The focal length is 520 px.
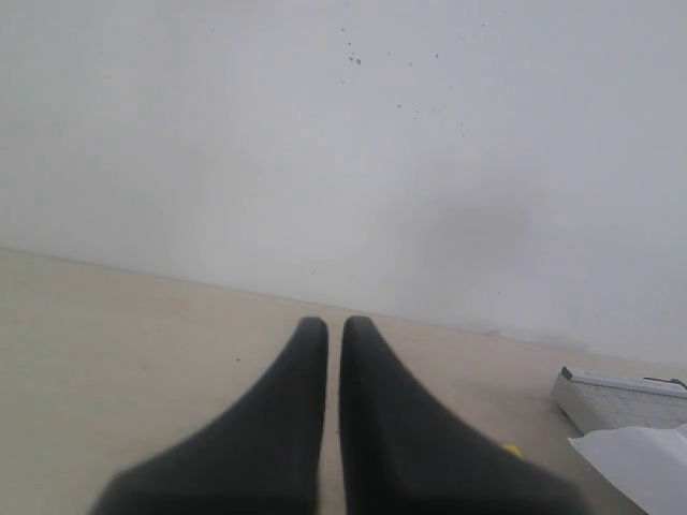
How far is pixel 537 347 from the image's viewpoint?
0.75 m

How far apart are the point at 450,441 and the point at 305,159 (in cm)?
59.9

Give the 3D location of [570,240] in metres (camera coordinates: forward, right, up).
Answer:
(0.715, 0.322, -0.009)

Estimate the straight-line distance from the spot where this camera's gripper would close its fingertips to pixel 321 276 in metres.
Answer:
0.58

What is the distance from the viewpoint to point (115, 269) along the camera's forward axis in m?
0.68

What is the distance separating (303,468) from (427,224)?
0.64 m

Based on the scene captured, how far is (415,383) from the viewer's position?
3.35 inches

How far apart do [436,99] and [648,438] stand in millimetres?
430

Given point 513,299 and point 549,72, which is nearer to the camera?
point 549,72

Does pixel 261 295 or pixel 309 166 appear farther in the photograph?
pixel 261 295

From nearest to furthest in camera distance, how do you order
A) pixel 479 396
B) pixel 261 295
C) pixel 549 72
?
pixel 479 396 < pixel 549 72 < pixel 261 295

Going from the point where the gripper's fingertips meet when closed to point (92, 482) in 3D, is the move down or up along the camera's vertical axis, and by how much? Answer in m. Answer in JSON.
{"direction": "down", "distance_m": 0.146}

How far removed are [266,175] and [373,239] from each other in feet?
0.54

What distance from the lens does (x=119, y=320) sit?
1.873 ft

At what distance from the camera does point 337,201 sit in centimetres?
66.9

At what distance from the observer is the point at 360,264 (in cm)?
70.1

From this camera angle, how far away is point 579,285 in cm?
74.1

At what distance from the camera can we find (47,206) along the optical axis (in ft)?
2.15

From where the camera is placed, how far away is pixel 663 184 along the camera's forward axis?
696 mm

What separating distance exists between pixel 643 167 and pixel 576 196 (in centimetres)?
9.1

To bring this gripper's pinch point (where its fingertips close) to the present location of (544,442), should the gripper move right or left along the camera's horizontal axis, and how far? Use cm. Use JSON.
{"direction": "right", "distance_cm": 21.4}

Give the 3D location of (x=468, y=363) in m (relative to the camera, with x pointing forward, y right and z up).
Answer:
(0.659, 0.168, -0.164)

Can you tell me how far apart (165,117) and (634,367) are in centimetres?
74.0

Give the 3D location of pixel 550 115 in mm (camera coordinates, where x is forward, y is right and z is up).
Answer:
(654, 269, 149)

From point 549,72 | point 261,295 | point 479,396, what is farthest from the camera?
point 261,295

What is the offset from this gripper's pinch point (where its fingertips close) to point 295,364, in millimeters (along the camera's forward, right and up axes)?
(-30, -7, 5)
